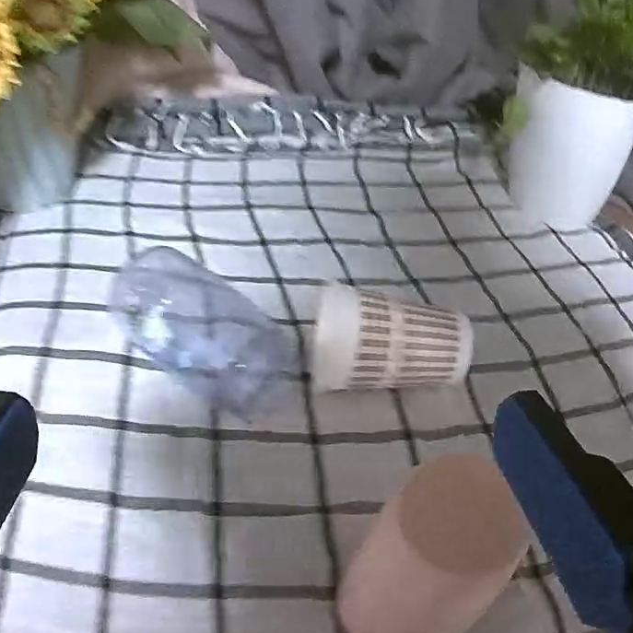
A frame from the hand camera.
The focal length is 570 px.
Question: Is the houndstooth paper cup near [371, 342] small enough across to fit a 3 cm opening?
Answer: No

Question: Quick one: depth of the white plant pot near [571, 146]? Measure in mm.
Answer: Around 487 mm.

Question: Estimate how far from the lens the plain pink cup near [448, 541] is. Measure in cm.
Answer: Depth: 17.7 cm.

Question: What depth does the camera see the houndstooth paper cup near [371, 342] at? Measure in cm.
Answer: I'd say 33.4 cm.

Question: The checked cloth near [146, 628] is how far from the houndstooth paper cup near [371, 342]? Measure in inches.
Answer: Somewhere around 8.2 in.

